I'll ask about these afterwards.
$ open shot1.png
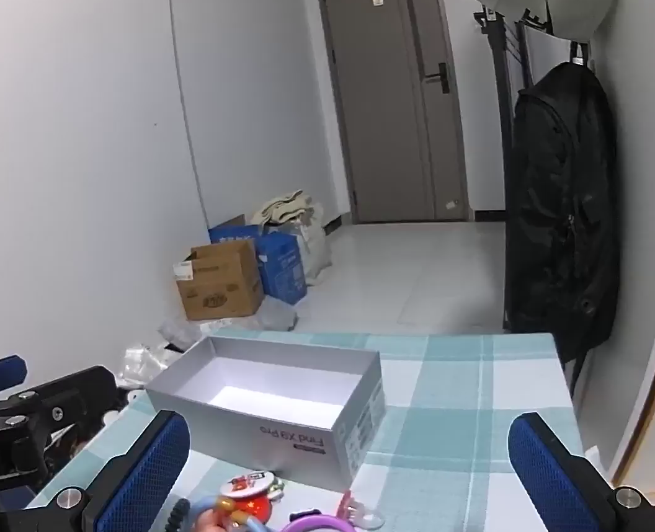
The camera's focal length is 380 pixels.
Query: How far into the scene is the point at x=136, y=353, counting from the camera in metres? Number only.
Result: 1.071
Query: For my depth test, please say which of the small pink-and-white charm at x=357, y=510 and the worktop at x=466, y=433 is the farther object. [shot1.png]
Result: worktop
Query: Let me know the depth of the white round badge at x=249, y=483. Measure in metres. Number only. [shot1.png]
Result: 0.234
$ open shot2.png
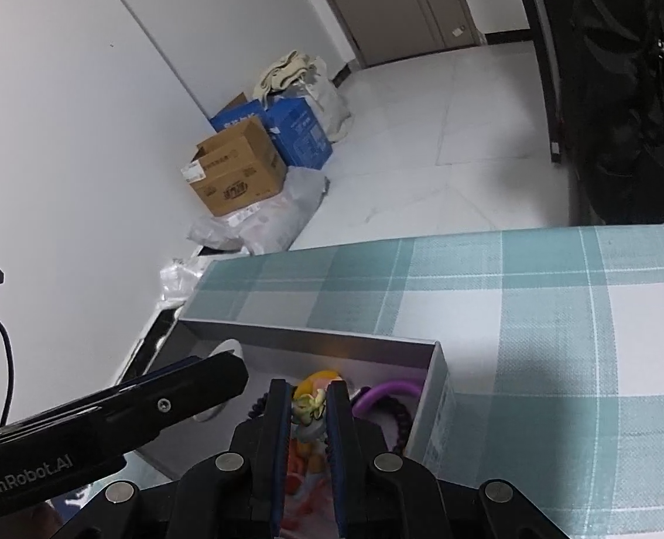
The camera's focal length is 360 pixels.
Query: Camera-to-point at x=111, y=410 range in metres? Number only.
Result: 0.085
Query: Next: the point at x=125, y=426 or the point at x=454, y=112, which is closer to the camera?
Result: point at x=125, y=426
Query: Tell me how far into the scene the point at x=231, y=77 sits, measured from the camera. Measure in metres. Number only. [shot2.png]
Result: 1.337
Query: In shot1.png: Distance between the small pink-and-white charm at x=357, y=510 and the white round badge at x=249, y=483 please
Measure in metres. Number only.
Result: 0.080
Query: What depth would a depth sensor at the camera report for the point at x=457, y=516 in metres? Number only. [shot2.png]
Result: 0.061
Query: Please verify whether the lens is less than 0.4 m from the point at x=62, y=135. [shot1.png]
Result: No.
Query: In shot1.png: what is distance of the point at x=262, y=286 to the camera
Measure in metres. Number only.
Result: 1.426
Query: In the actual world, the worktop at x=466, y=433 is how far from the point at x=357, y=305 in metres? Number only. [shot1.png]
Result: 1.249
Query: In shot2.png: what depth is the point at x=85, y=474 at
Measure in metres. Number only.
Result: 0.064
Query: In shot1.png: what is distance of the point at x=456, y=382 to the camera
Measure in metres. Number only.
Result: 0.329
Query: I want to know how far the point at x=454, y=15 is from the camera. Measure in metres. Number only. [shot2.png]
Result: 1.736
